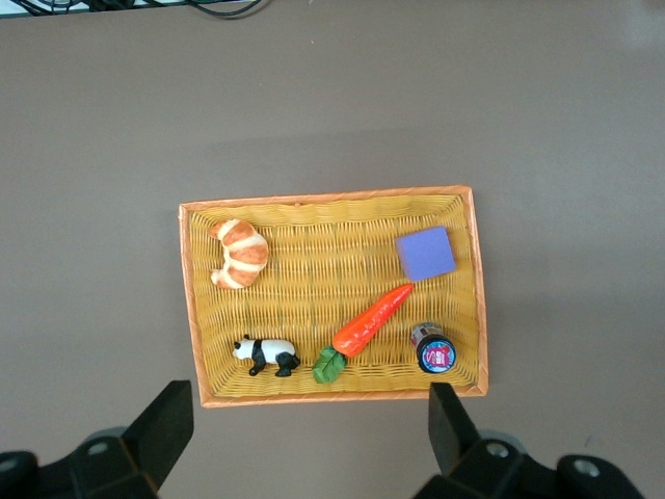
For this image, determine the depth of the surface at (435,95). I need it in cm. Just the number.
58.5
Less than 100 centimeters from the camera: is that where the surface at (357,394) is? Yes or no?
Yes
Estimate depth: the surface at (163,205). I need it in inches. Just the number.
23.9
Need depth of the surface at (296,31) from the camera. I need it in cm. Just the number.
58.8
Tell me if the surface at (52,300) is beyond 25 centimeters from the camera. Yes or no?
Yes
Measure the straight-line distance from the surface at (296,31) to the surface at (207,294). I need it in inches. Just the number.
15.9
